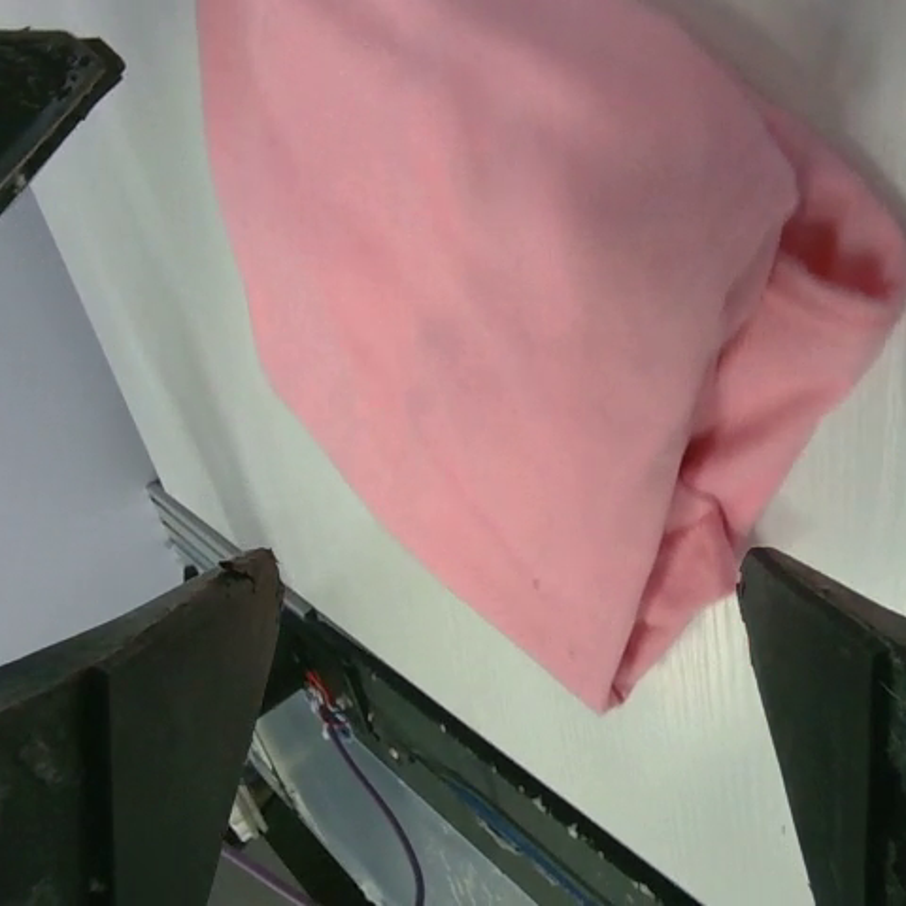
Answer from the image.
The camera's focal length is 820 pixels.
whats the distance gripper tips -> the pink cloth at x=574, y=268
0.091 m
